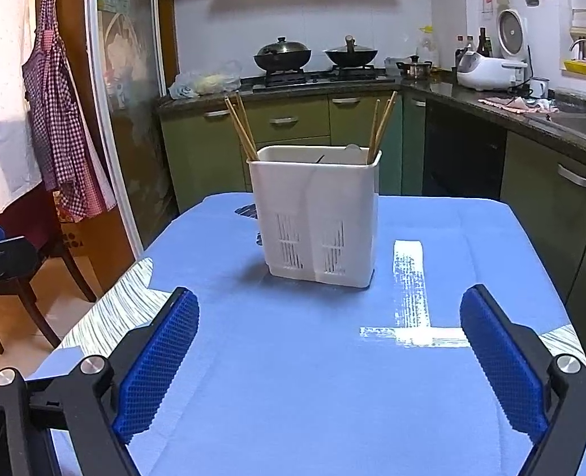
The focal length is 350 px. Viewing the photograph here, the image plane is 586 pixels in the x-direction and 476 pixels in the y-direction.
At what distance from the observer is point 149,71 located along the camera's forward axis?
59.80 inches

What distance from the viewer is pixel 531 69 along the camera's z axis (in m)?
1.196

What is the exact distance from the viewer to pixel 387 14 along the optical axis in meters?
1.856

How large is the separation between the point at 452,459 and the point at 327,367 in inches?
5.74

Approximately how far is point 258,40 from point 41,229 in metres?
1.619

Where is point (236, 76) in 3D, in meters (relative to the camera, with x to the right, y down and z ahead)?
(-0.331, -0.881, 1.768)

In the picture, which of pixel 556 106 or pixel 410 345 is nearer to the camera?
pixel 410 345

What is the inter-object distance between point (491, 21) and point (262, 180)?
1842 mm

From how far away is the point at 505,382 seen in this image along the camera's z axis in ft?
0.240

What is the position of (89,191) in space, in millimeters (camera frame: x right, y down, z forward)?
(-781, -154, 1158)

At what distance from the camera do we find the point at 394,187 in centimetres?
190.6

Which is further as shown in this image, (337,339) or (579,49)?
(579,49)

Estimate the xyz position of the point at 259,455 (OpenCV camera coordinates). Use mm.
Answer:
(-30, 175, 240)

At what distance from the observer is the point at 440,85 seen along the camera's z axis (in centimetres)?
148.7

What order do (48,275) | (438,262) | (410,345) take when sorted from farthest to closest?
(48,275), (438,262), (410,345)

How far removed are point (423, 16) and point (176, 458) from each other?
2.510 meters

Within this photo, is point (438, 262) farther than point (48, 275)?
No

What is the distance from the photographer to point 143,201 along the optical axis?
4.729ft

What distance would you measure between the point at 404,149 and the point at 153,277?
1594 millimetres

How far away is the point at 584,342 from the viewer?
619 millimetres

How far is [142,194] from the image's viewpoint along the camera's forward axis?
4.658 feet

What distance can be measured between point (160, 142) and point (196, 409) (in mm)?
1662

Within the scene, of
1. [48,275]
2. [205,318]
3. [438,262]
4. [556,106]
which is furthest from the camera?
[48,275]
